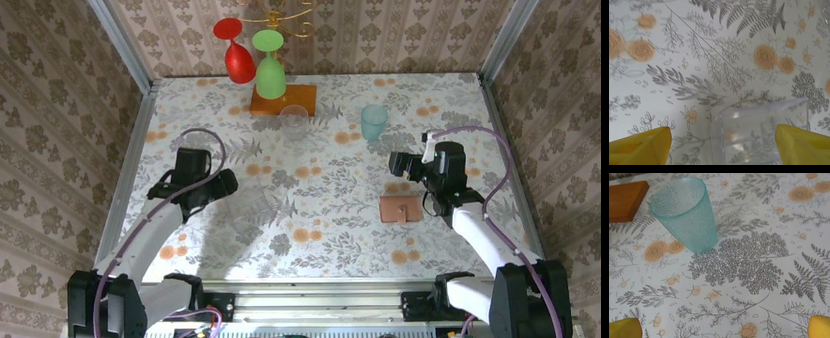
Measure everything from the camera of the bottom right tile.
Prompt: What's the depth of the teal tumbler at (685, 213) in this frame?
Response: about 19.7 centimeters

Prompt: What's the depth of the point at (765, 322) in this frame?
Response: about 20.6 centimeters

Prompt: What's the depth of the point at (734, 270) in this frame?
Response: about 25.5 centimeters

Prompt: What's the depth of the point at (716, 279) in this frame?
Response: about 25.4 centimeters

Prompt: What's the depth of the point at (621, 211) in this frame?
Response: about 37.9 centimeters

